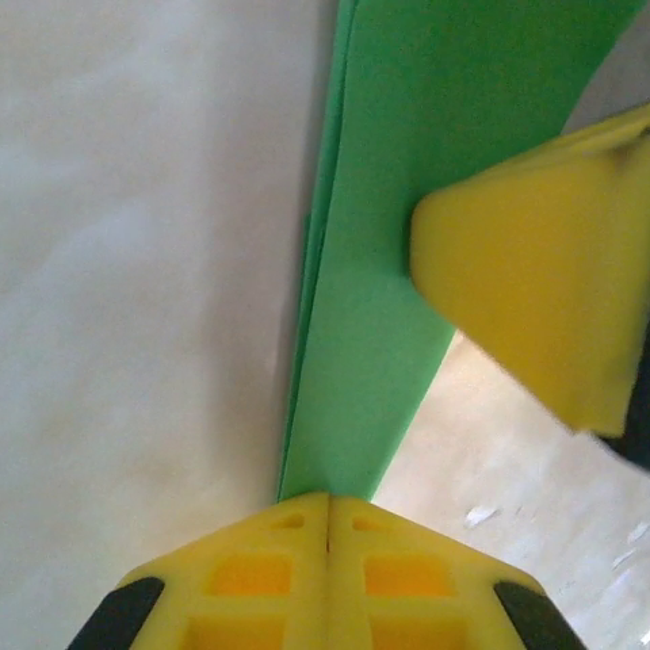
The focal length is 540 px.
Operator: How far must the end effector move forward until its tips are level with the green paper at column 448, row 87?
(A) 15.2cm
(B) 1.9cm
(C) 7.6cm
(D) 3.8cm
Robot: (B) 1.9cm
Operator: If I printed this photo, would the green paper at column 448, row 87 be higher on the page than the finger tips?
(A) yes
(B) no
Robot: (A) yes
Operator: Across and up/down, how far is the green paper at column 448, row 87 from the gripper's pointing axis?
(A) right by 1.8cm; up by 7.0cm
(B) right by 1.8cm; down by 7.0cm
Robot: (A) right by 1.8cm; up by 7.0cm
